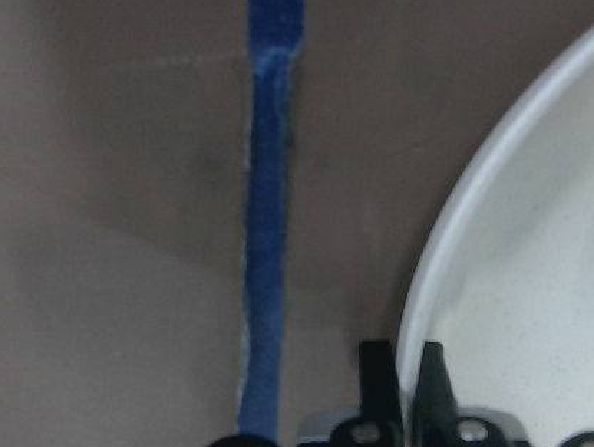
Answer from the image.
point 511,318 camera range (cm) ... 17.0
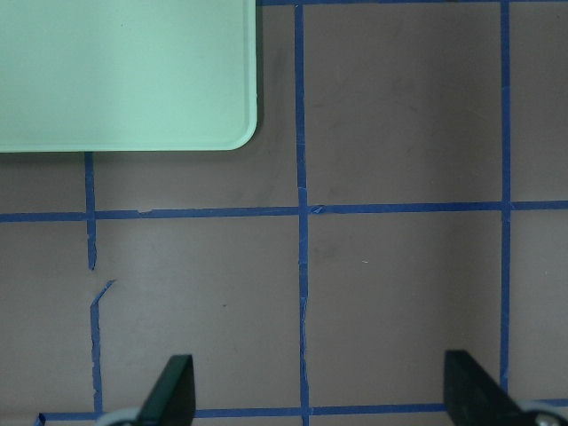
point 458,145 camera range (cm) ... 47.9
